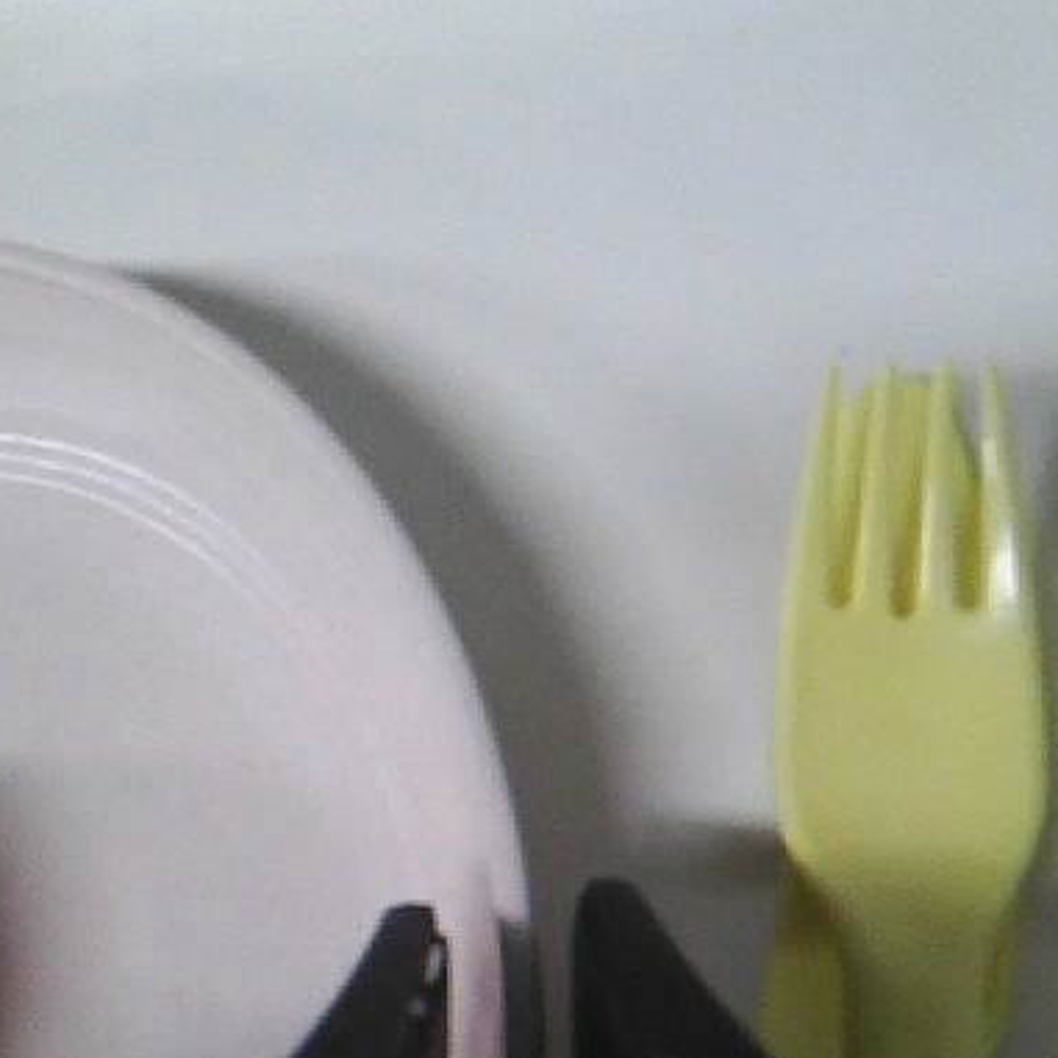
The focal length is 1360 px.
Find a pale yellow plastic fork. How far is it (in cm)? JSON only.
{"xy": [903, 795], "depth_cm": 12.6}
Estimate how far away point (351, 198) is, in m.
0.18
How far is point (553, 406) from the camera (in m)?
0.16
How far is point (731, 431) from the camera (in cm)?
15.1
